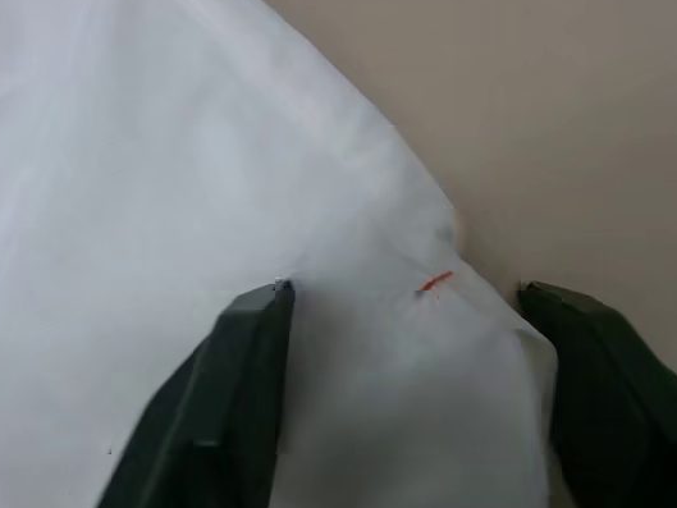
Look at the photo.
please estimate depth for the surface at (393, 494)
I need it in cm.
8.8
please estimate depth for the surface at (323, 347)
I need it in cm.
9.8
please estimate depth for the surface at (316, 73)
I need it in cm.
10.6
please estimate depth for the surface at (279, 323)
I need it in cm.
9.1
please estimate depth for the surface at (323, 73)
I need it in cm.
10.6
please estimate depth for the surface at (351, 181)
I need it in cm.
10.1
Judging from the image, how far is the surface at (323, 347) from the surface at (323, 73), in cm?
5.6
